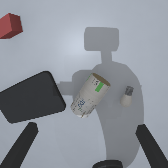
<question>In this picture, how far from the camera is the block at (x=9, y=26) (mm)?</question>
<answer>117 mm</answer>
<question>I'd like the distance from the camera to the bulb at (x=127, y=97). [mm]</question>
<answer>162 mm</answer>
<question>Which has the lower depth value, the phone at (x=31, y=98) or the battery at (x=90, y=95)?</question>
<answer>the battery</answer>
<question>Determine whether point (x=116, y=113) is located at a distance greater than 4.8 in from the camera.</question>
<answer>yes</answer>
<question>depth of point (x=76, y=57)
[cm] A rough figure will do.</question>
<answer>16 cm</answer>
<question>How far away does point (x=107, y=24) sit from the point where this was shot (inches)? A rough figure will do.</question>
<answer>6 in</answer>
